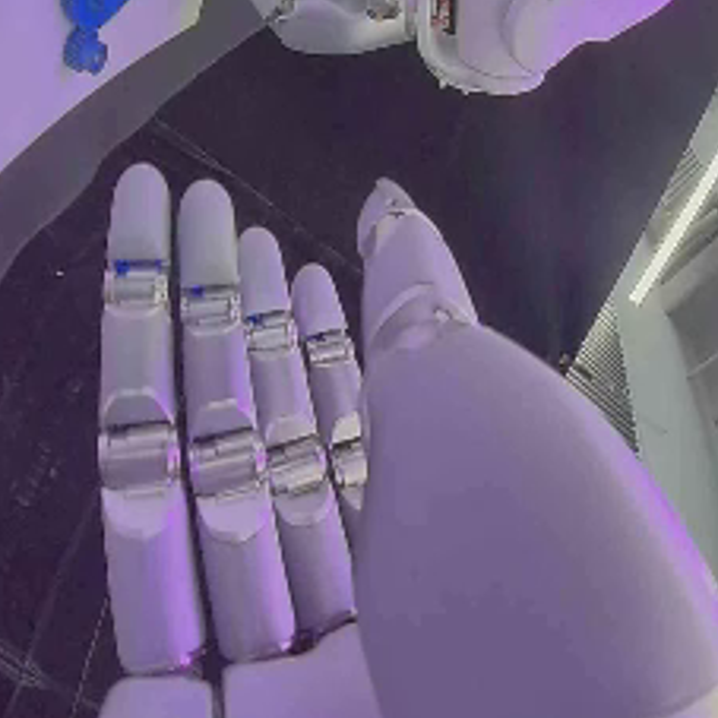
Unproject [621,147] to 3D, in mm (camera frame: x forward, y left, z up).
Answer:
(1046, -762, 517)

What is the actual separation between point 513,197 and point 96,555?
119.3cm

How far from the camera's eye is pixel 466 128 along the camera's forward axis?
105.7cm

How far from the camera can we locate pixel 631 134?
1.026 m

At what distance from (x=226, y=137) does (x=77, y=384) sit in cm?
54.3

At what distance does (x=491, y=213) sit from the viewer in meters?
1.160

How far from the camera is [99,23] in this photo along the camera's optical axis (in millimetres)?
193

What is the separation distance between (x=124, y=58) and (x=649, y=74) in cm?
131.4

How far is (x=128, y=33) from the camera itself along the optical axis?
0.247 meters

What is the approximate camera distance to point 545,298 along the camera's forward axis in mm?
1273

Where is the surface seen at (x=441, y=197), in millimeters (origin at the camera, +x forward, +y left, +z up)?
(1144, -223, 363)

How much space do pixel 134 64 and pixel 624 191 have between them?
130.5 cm

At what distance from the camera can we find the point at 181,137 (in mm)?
873

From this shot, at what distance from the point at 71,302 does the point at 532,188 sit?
1.145m

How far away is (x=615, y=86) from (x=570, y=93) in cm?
14.6

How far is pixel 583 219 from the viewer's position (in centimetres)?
115.0

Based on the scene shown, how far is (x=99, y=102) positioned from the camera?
26.2 cm

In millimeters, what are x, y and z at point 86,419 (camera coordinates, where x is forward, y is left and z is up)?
(661, 467, -79)
